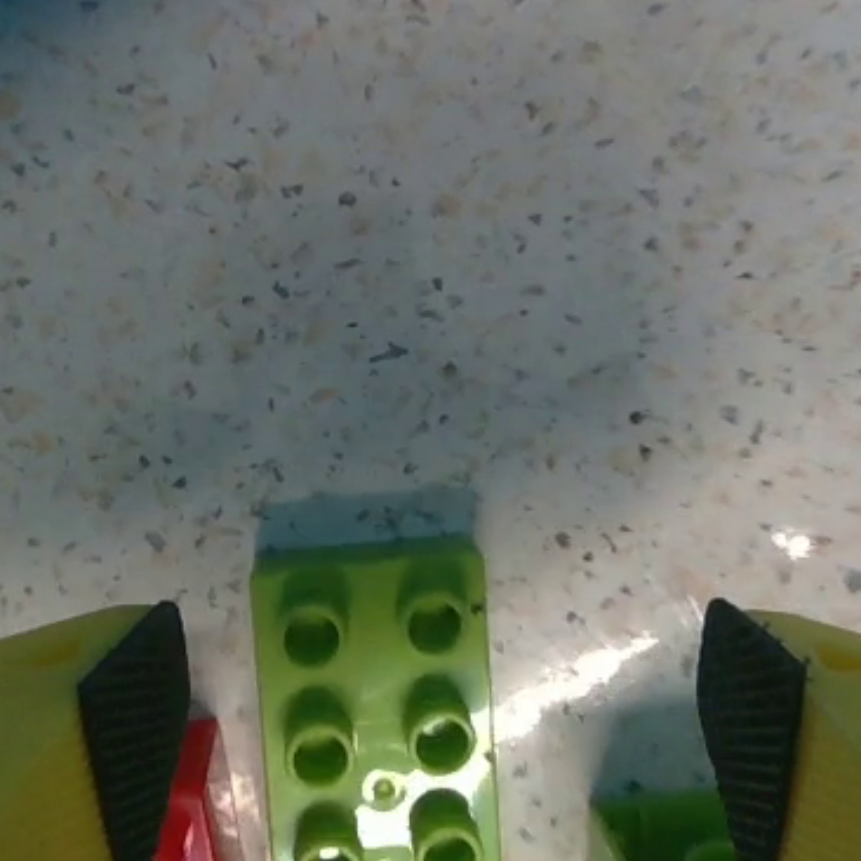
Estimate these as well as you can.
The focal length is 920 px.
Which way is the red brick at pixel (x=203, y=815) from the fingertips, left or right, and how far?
left by 3.1 centimeters

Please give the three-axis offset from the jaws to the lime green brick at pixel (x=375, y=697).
left by 0.9 centimeters, then down by 2.8 centimeters, then forward by 1.8 centimeters

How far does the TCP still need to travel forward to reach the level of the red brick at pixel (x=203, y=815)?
0.8 centimeters

